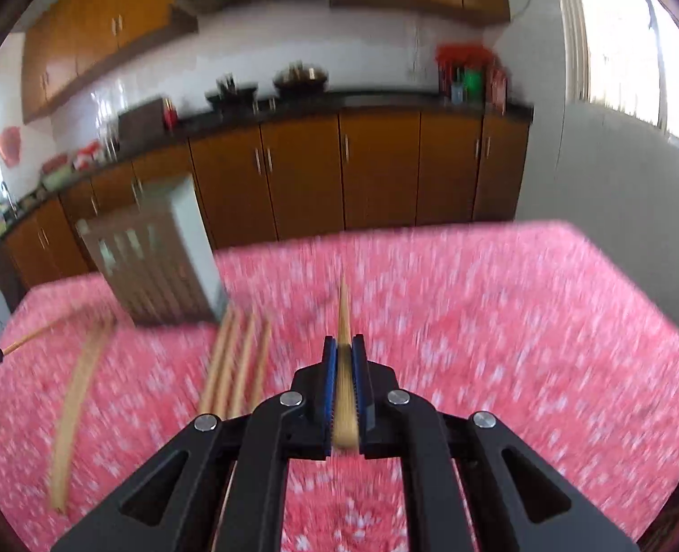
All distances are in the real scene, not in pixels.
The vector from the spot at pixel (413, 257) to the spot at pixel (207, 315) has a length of 1ft.
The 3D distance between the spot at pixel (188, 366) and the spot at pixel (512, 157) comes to 6ft.
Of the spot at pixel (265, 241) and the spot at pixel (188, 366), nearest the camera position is the spot at pixel (188, 366).
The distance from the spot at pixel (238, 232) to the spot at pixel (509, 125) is 6ft.
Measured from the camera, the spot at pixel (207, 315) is 1ft away.
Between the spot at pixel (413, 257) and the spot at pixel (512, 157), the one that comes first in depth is the spot at pixel (413, 257).
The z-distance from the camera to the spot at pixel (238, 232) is 5ft.
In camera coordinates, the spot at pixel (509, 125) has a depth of 4ft.
